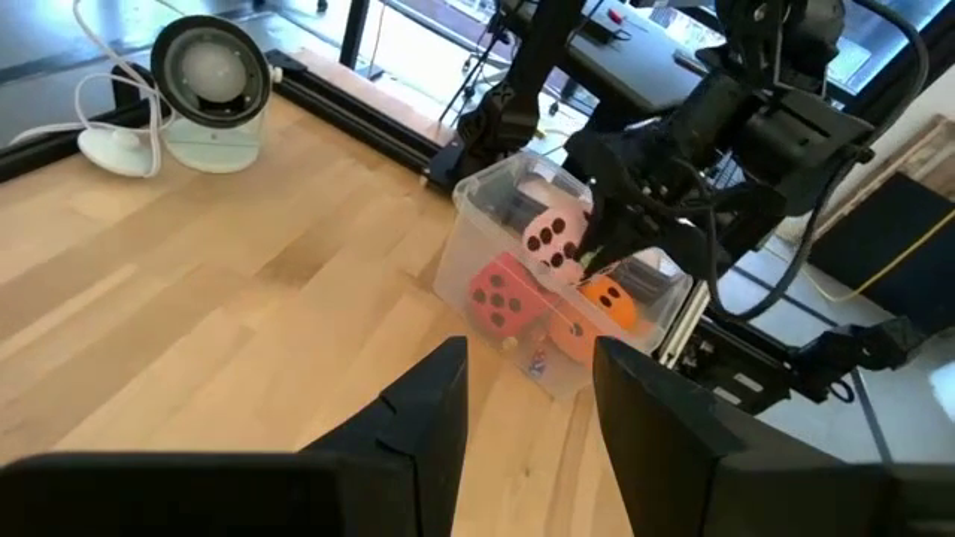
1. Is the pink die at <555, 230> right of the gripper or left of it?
right
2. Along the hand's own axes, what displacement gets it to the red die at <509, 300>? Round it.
2 centimetres to the right; 16 centimetres down; 40 centimetres forward
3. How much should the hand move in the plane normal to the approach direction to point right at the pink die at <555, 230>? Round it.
7 centimetres to the right; 8 centimetres down
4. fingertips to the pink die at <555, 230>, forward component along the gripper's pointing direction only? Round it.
43 centimetres
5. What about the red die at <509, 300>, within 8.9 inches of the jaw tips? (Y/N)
N
